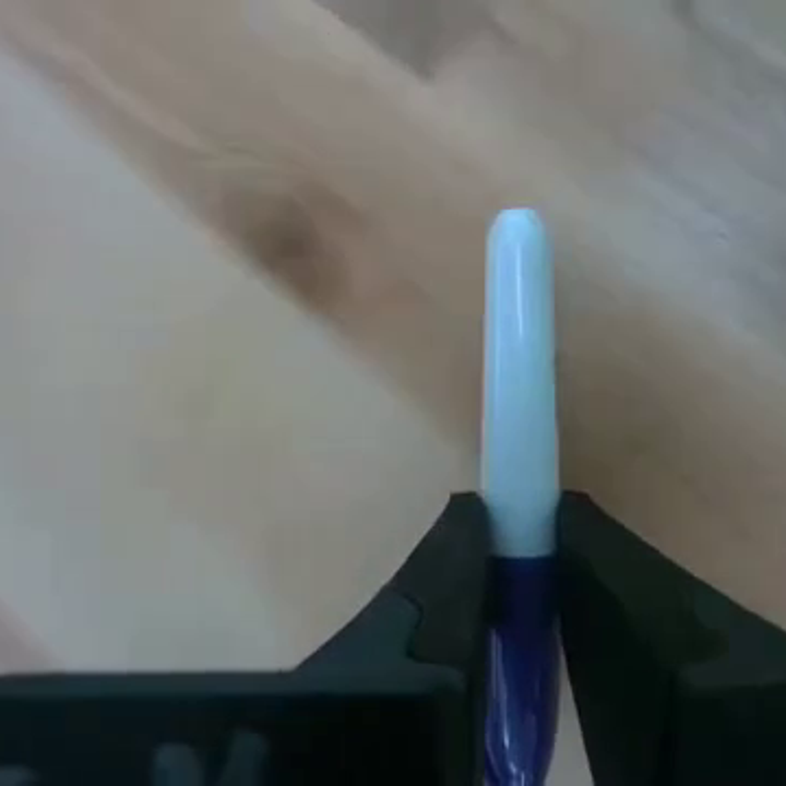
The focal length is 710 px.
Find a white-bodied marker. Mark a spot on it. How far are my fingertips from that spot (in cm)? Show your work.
Where the fingertips would meet: pixel (520, 517), depth ≈ 10.9 cm
White-bodied marker: pixel (514, 374), depth ≈ 10.3 cm
Forward = object depth - fingertip depth = 10.3 - 10.9 = -0.6 cm
Right of the fingertips ≈ -0.2 cm
Down from the fingertips ≈ -2.2 cm
Straight-line distance = √(forward² + right² + down²) = √((-0.6)² + (-0.2)² + (-2.2)²) = 2.3 cm
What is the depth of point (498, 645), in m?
0.097
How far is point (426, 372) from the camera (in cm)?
12.2
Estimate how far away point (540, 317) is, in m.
0.105
